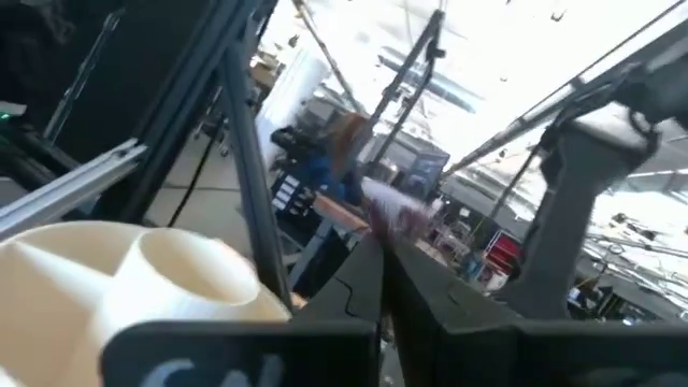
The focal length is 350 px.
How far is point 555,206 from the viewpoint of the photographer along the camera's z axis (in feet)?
1.111

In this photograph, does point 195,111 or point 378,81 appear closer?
point 195,111

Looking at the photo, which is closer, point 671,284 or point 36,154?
point 36,154

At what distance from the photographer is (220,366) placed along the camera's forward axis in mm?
36

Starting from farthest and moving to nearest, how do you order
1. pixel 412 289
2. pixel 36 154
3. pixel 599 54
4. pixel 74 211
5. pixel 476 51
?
pixel 476 51
pixel 599 54
pixel 36 154
pixel 74 211
pixel 412 289

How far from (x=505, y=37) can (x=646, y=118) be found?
131.82 inches

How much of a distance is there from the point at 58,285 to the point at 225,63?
0.238 metres

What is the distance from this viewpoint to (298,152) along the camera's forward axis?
6.953 ft

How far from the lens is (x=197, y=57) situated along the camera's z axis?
0.304m

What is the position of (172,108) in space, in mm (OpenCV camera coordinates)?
(-149, -75, 304)

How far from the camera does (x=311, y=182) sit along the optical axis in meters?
2.056

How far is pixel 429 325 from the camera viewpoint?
0.207 ft

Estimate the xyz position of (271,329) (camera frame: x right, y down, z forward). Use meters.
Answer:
(-0.007, 0.014, 0.036)

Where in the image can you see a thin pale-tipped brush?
(392, 210)

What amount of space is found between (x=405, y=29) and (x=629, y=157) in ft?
12.464

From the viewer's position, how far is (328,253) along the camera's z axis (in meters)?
1.850

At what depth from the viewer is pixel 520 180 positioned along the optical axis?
370.7 cm

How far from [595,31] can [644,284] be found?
2886mm
